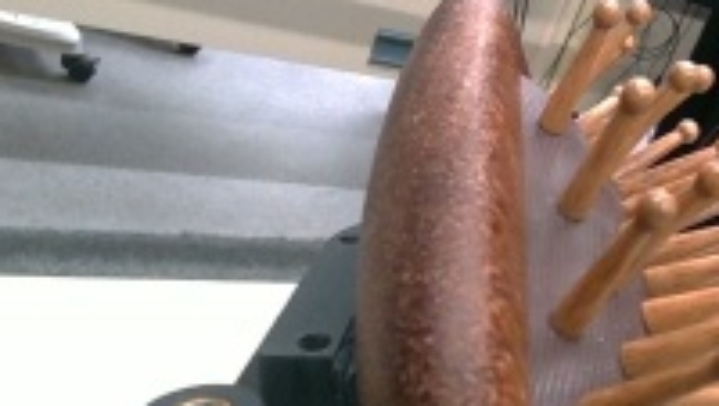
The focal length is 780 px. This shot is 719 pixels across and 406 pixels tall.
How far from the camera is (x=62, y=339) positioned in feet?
1.066

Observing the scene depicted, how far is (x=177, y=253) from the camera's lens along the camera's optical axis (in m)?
1.373

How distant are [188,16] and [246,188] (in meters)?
0.399

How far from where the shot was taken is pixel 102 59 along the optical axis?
1.868 m

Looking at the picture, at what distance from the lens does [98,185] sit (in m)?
1.475

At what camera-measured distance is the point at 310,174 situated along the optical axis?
1707 millimetres

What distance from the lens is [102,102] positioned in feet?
5.616

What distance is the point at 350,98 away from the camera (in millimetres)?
2088

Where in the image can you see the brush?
(465, 339)

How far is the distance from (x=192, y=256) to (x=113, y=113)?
0.468 metres

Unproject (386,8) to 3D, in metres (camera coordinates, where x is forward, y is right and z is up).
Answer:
(1.361, 0.051, 0.331)

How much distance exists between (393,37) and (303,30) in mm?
158

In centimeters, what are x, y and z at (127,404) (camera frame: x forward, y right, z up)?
(29.5, -8.0, -7.2)

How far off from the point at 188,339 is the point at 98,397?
0.052m

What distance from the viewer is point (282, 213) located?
5.085 feet
